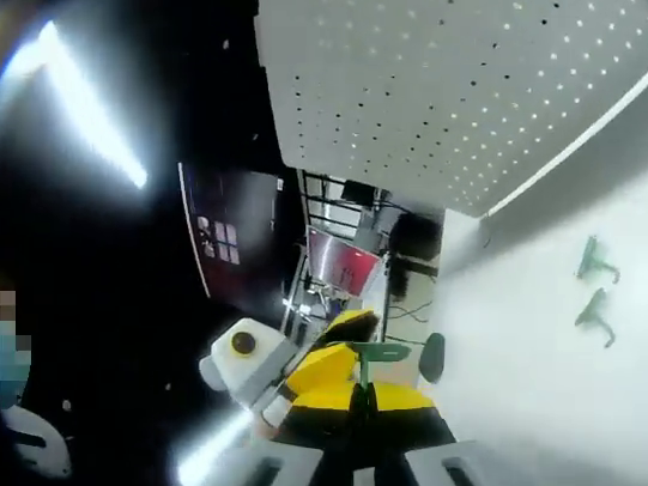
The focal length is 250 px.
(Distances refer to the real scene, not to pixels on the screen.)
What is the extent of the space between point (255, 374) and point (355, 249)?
0.548 metres

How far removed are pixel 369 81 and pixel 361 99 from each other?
0.096 feet

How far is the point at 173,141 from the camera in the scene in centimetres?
196.4

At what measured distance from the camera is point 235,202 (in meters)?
0.673

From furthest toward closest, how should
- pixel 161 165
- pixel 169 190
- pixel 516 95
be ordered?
pixel 169 190
pixel 161 165
pixel 516 95

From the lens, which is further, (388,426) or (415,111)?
(415,111)

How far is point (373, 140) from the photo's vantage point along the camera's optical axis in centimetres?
31.4

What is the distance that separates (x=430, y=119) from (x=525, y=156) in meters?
0.131

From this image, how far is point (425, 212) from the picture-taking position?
242.9 cm

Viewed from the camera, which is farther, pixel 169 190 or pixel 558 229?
pixel 169 190

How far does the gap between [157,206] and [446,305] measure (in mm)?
2540

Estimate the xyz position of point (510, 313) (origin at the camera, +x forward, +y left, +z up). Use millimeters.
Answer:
(255, -241, -89)

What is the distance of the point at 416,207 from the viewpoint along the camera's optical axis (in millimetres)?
2448

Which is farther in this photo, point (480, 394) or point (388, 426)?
point (480, 394)

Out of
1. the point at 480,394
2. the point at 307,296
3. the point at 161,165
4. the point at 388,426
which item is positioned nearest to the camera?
the point at 388,426

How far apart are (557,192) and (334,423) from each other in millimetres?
332

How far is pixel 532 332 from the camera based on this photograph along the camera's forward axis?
0.201 m

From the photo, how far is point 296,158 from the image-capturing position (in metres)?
0.402

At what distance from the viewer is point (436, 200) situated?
392 millimetres

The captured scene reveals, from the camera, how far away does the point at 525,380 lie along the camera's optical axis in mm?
183

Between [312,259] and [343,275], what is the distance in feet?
0.413

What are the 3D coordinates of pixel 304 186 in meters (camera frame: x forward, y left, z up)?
(5.843, 0.465, 1.332)

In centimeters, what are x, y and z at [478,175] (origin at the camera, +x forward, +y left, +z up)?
(29.8, -21.1, 10.0)
